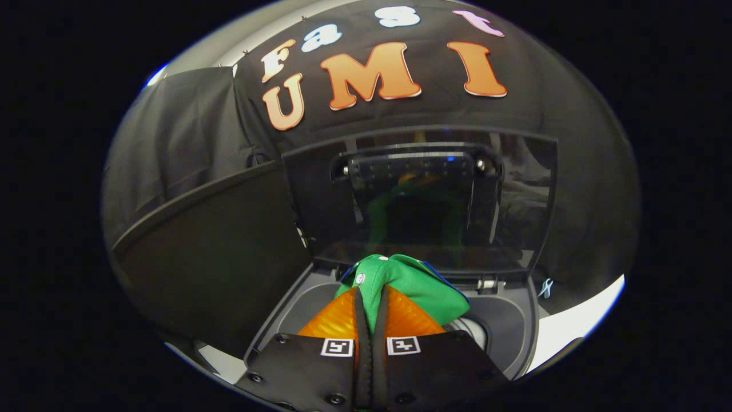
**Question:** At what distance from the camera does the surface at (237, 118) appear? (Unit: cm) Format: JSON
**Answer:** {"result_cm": 78.4}

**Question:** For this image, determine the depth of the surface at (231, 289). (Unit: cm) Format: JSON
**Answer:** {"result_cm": 19.6}

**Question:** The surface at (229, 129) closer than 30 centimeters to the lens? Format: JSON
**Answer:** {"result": false}

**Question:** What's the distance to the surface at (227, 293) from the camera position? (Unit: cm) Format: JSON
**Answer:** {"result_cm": 18.7}

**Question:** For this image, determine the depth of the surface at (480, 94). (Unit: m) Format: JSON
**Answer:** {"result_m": 0.442}

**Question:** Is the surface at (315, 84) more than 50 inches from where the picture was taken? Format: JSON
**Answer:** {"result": false}

